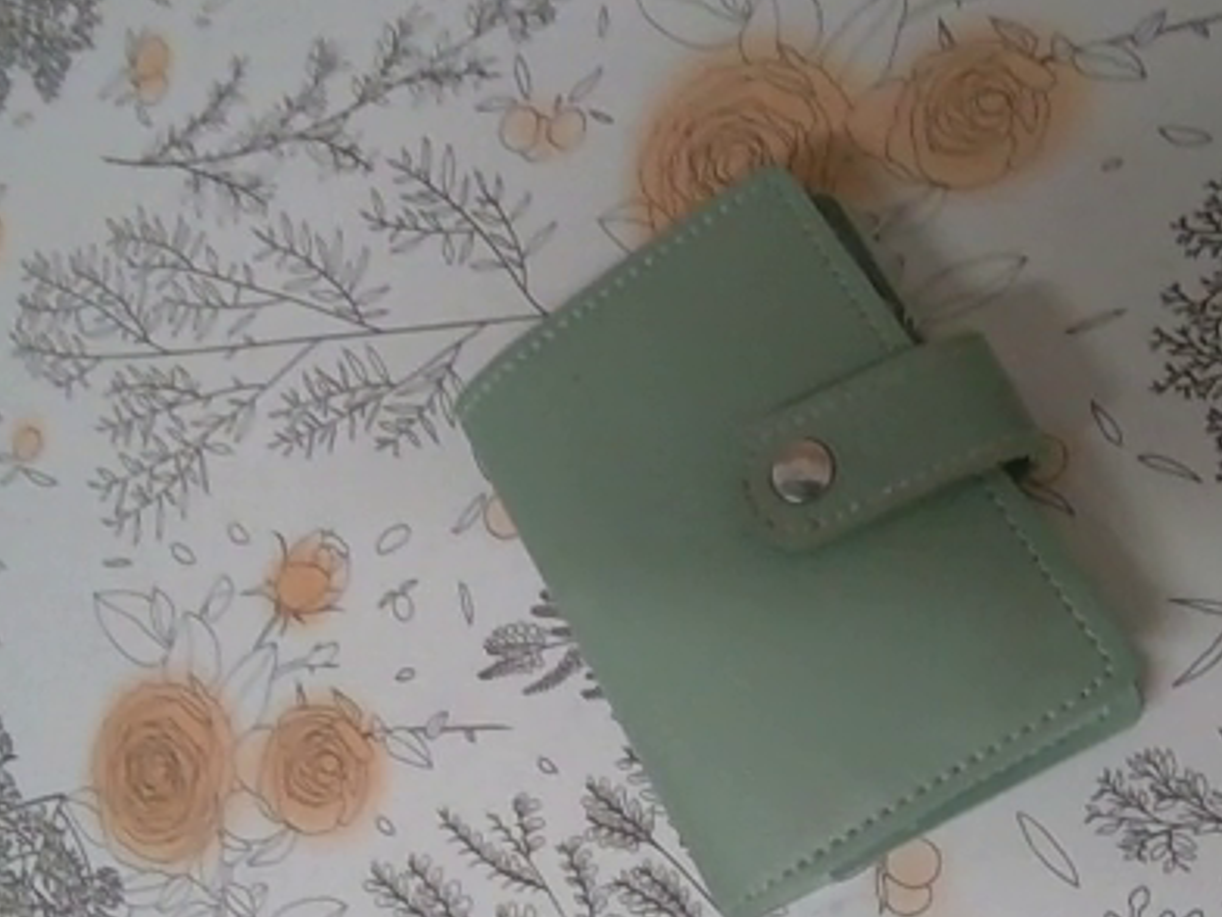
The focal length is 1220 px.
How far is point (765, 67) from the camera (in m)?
0.222
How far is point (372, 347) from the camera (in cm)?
25.0
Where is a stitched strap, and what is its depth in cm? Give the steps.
Pixel: (930, 416)
Edges: (749, 494), (1009, 388)
Size in the image = √((1009 - 749)² + (494 - 388)²) = 281 px
Physical size ≈ 4.2 cm
Distance = focal length · physical size / size in the image = 1220 · 4.2 / 281 = 18.2 cm
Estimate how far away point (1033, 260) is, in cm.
20.0
